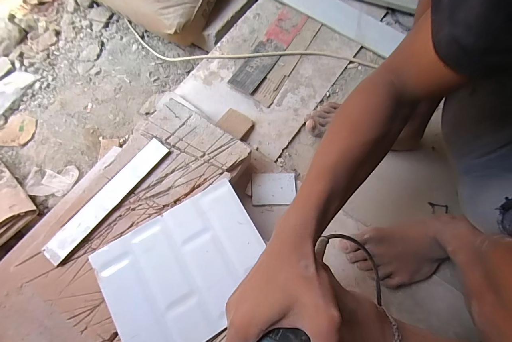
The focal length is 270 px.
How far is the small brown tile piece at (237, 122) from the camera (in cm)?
58.2
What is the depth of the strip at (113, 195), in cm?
45.3
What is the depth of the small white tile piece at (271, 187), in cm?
53.8
